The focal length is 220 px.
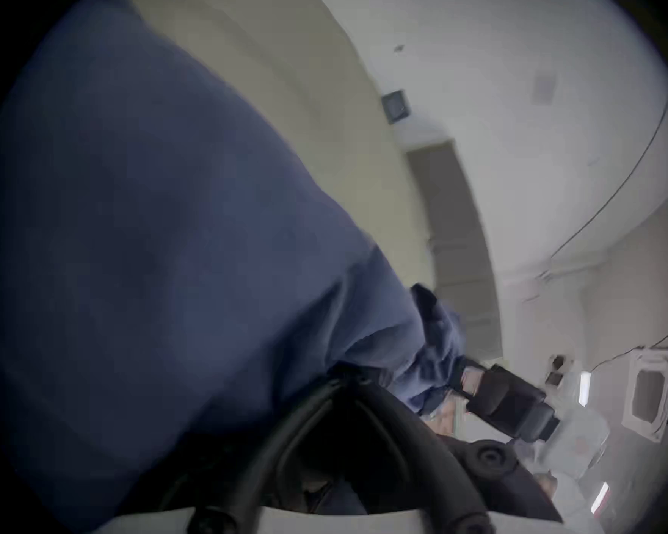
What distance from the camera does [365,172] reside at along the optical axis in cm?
32.1

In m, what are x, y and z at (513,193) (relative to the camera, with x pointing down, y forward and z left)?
(-0.601, 1.235, -1.395)

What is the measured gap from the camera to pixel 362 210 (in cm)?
27.3

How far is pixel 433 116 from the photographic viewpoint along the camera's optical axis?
2.855 feet

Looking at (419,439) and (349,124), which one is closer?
(419,439)

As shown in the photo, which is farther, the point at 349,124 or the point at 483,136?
the point at 483,136

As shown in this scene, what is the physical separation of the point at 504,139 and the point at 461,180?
18.78 inches

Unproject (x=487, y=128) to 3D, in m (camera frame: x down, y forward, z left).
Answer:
(-0.802, 0.845, -0.853)

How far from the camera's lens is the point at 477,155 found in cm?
104.2

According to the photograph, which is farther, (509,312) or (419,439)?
(509,312)

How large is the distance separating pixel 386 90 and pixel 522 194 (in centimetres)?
136.1

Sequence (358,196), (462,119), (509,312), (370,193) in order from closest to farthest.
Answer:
(358,196)
(370,193)
(462,119)
(509,312)

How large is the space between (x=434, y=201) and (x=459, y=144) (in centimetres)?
46.9

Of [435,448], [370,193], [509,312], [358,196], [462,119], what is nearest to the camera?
[435,448]

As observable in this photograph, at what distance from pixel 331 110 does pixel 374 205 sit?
0.559 ft

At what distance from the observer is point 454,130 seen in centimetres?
92.2

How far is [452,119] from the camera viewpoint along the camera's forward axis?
2.814ft

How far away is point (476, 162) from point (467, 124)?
1.090ft

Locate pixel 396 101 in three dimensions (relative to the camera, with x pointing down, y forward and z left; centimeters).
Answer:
(-81.1, 81.8, -29.1)

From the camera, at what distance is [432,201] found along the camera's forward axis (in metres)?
0.972

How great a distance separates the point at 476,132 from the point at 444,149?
9.02 inches

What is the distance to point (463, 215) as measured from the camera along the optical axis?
90.1 centimetres

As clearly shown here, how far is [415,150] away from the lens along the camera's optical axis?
1100mm
